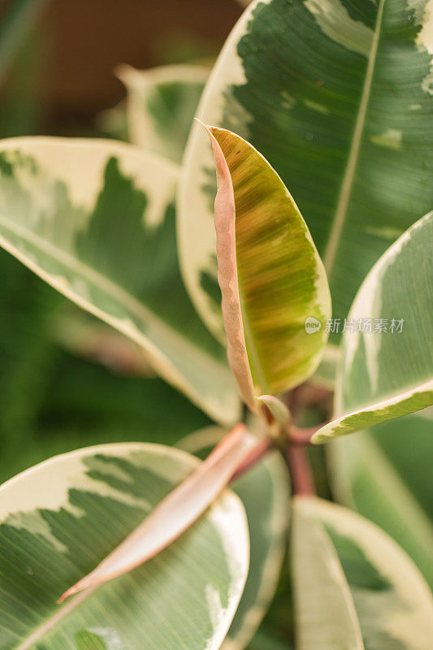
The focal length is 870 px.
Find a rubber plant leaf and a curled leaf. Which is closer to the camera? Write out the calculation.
Rubber plant leaf: at (266, 273), depth ≈ 30.1 cm
Curled leaf: at (172, 512), depth ≈ 33.3 cm
Depths: 30.1 < 33.3
Closer to the camera: rubber plant leaf
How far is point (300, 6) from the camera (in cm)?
30.2
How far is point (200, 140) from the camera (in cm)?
34.5
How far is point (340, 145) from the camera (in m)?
0.33
